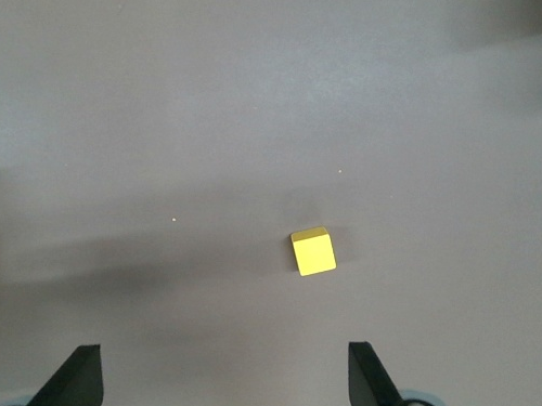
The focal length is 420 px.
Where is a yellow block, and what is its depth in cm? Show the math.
Position in the image: (311, 243)
Opposite edges: (296, 255), (332, 246)
Size in the image = sqrt((332 - 296)^2 + (255 - 246)^2) = 37 px
Actual size ≈ 4.9 cm
Depth = focal length * actual size / size in the image = 420 * 4.9 / 37 = 55.6 cm
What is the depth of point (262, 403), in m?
0.649
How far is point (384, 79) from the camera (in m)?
0.562
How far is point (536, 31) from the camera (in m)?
0.545
